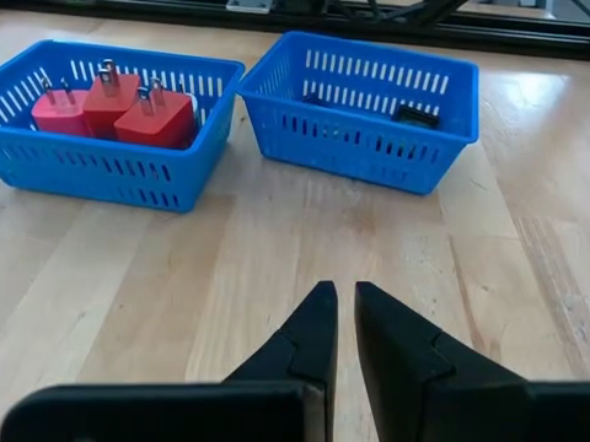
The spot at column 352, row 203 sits 0.267 metres from the camera.
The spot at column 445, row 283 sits 0.224 metres from the camera.
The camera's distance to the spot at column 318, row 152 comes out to 0.271 metres.
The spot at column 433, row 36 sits 0.449 metres from the camera.
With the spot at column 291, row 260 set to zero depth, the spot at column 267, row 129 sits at 0.038 metres.
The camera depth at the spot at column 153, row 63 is 0.285 metres.
